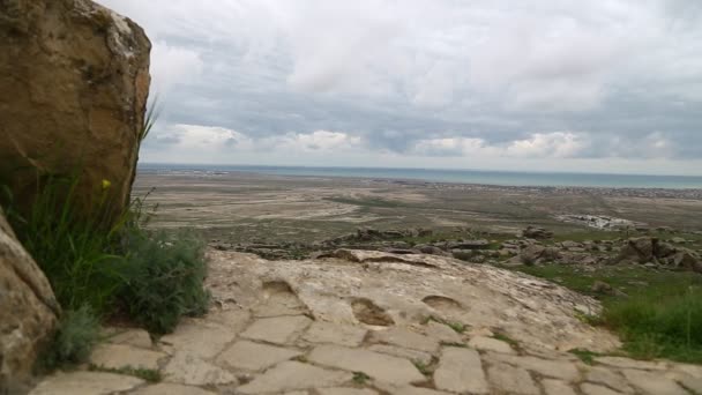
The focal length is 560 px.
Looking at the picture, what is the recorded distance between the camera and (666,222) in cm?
3944

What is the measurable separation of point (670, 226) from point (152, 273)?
37.9m

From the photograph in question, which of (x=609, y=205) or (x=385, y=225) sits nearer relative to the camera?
(x=385, y=225)

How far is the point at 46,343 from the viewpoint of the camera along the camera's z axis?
3.08 metres

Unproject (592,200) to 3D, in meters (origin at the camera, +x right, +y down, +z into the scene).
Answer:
(27.52, 0.33, 63.28)

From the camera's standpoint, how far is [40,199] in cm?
384

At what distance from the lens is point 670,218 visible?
42.2 meters

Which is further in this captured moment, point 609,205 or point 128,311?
point 609,205

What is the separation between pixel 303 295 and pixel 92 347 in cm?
196

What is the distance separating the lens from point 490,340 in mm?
4434

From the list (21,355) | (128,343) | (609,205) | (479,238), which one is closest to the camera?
(21,355)

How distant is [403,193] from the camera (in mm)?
66438

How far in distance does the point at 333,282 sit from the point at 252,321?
3.62 ft

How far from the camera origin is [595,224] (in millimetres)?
37469

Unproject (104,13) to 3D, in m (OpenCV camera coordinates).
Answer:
(-1.79, -1.34, 4.05)

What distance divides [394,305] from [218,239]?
66.5 ft

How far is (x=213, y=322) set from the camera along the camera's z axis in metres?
4.23

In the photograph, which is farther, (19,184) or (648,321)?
(648,321)

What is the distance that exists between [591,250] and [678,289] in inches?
408

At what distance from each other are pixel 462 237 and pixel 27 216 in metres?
20.6

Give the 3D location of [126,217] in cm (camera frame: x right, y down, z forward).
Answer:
(-170, 15, 421)

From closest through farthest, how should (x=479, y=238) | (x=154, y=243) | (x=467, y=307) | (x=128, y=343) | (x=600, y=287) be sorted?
(x=128, y=343) → (x=154, y=243) → (x=467, y=307) → (x=600, y=287) → (x=479, y=238)

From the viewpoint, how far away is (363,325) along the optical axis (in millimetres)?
4523
